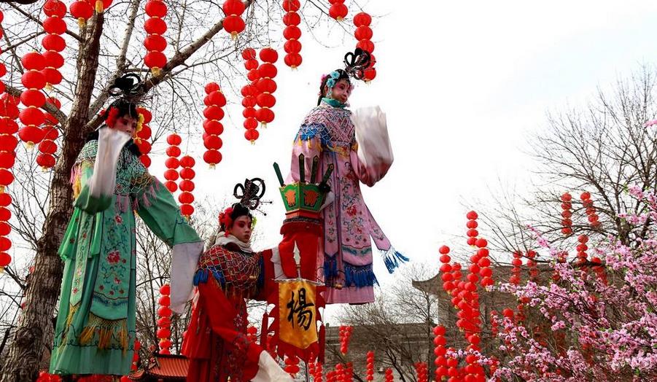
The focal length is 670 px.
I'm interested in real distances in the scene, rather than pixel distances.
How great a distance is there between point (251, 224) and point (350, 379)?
20.3 meters

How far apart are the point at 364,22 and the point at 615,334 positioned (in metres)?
4.03

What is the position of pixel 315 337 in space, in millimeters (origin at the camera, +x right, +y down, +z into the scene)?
(-87, 972, 4422)

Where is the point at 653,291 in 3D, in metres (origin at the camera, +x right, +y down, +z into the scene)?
(3.48, 1.08, 7.12)

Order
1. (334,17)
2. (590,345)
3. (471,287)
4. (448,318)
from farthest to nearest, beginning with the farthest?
1. (448,318)
2. (471,287)
3. (590,345)
4. (334,17)

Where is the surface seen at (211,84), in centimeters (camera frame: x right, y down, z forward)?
(-123, -112, 697)

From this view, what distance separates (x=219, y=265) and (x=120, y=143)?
107 cm

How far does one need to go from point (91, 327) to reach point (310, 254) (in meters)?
1.49

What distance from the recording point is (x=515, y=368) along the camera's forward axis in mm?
10992

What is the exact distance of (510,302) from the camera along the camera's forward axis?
19984mm

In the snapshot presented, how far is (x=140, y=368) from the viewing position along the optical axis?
325 inches

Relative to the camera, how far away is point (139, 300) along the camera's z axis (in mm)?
16703

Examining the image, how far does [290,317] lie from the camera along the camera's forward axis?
4367mm

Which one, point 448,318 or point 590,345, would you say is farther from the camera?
point 448,318

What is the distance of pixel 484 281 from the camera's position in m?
12.9

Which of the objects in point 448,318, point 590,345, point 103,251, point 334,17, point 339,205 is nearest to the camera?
point 103,251

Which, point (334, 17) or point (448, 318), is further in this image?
point (448, 318)

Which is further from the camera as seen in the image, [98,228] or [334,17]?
[334,17]

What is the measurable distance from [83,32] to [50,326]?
3.01m

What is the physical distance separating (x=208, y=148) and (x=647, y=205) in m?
4.55

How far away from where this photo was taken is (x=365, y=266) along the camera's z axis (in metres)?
4.86

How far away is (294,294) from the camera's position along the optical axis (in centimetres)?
439

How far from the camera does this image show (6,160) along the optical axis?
224 inches
